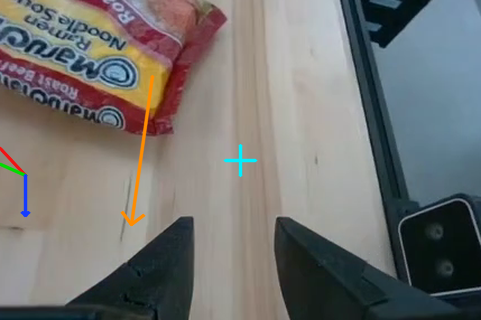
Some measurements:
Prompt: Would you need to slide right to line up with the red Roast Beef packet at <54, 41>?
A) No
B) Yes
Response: A

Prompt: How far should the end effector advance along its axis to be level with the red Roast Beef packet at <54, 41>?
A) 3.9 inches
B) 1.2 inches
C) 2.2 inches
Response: A

